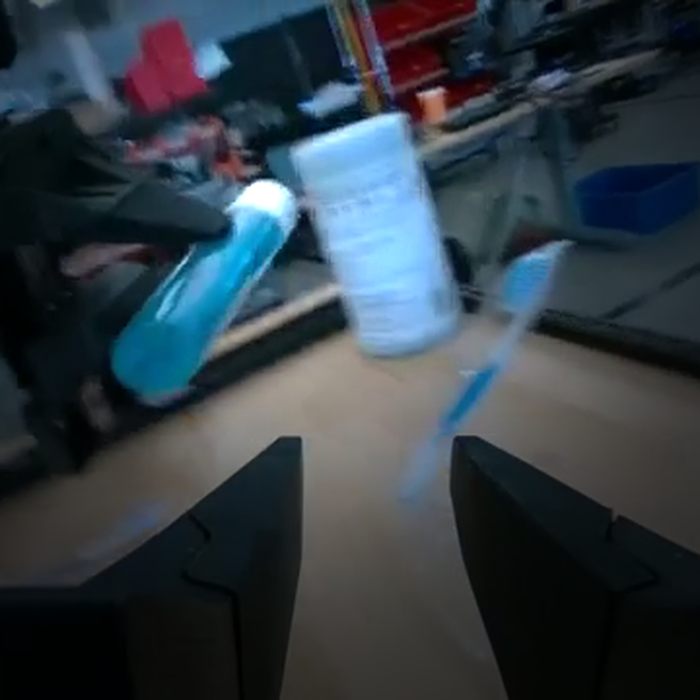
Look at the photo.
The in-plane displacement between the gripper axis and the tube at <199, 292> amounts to 4.2 cm to the left and 1.1 cm up.
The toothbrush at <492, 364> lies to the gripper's right.
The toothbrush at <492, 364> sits 31.9 cm from the camera.
